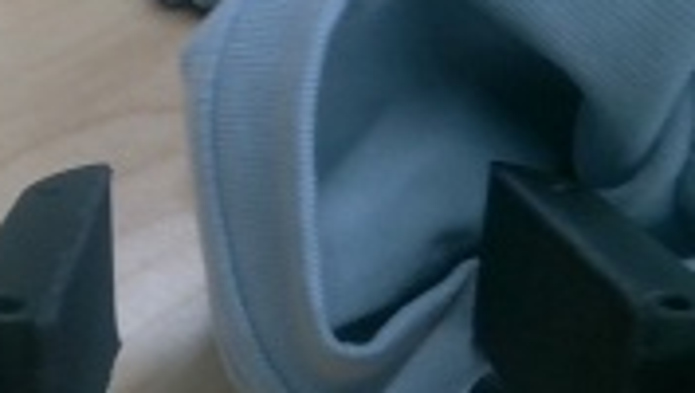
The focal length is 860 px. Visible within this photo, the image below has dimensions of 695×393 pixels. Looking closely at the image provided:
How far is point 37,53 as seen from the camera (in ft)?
0.578

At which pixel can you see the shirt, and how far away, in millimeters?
(398, 163), 107 millimeters

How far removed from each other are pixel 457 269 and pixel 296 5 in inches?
1.38

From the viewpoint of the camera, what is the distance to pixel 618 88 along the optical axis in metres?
0.100

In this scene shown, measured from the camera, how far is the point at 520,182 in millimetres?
93

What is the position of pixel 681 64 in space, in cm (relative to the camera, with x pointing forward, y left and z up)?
(9.6, -3.4, 1.4)

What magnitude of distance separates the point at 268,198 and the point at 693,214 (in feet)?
0.142

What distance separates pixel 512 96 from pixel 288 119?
0.085ft

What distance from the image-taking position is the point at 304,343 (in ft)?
0.334

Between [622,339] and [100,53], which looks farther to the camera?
[100,53]

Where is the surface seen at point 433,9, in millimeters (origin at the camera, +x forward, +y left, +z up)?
(110, -10, 24)

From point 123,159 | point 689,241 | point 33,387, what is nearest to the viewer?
point 33,387

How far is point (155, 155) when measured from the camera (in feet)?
0.567

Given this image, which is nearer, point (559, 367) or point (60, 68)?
point (559, 367)

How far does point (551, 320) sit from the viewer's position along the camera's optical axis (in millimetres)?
85

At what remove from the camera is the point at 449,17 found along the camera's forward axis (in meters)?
0.112

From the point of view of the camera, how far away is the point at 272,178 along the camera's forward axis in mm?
96
